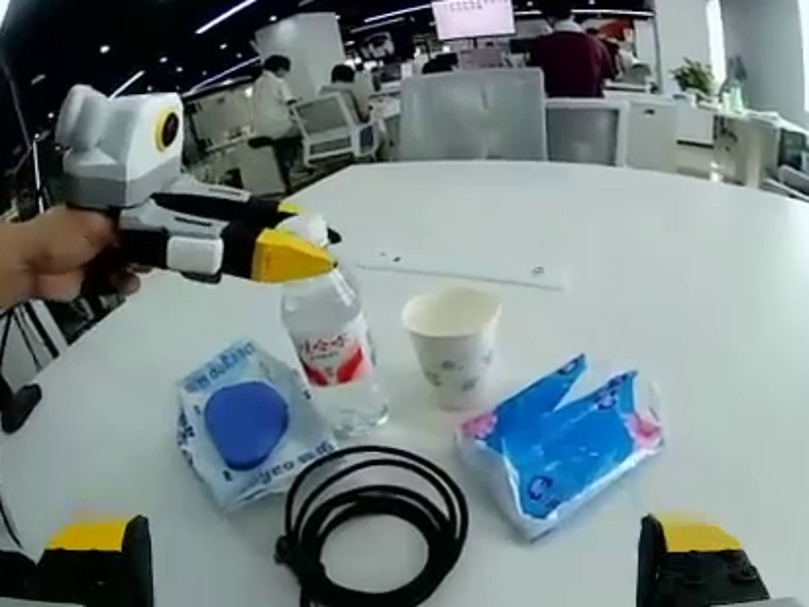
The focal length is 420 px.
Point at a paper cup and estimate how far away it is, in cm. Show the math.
Location: (452, 321)
Opposite edges: (451, 287), (451, 409)
Apparent size = 409 − 287 = 122 px
Real size ≈ 10.1 cm
Depth = focal length × real size ÷ apparent size = 420 × 10.1 ÷ 122 = 34.8 cm
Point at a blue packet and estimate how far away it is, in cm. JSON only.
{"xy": [542, 452], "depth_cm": 25.5}
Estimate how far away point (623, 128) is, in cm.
107.6
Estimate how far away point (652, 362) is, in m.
0.339
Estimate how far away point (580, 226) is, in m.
0.600
